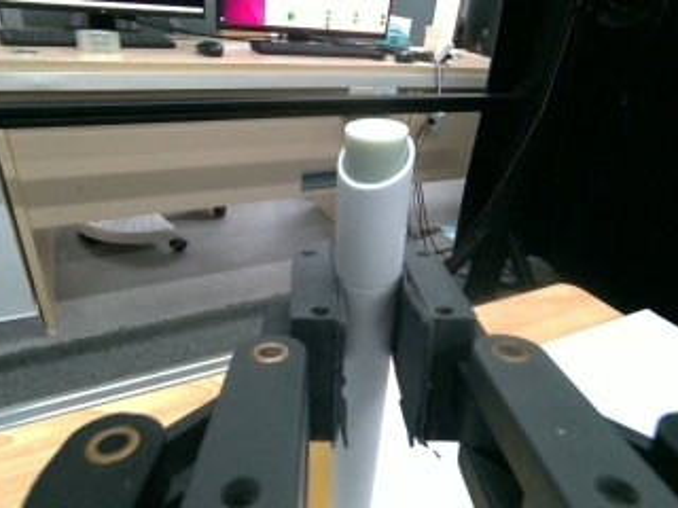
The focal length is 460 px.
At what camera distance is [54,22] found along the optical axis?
4.348 feet

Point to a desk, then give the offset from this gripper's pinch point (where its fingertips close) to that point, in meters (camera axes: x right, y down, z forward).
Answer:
[215,85], offset (-0.326, -0.446, 1.064)

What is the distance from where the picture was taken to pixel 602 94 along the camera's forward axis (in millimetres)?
1365

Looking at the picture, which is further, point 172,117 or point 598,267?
point 598,267

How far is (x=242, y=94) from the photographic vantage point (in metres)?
1.230

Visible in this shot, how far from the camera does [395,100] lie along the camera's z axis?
1107mm

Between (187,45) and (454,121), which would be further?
(454,121)

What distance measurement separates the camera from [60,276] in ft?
4.991

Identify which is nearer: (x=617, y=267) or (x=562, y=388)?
(x=562, y=388)

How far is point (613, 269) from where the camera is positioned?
1.464 metres

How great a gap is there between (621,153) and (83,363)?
1.637 m

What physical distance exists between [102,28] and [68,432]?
1296mm

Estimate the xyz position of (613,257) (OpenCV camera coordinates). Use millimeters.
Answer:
(842, 10, 1455)

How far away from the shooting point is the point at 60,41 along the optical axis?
1.162 meters

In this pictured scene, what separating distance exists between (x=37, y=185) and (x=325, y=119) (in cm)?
81.6

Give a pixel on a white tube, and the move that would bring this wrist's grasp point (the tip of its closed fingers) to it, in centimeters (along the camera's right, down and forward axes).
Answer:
[371,227], offset (0.3, -1.2, -2.9)

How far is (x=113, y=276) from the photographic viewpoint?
1561 mm

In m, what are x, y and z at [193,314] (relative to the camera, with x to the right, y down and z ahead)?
(-0.462, 0.192, 1.438)

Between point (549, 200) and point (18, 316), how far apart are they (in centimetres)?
165.9
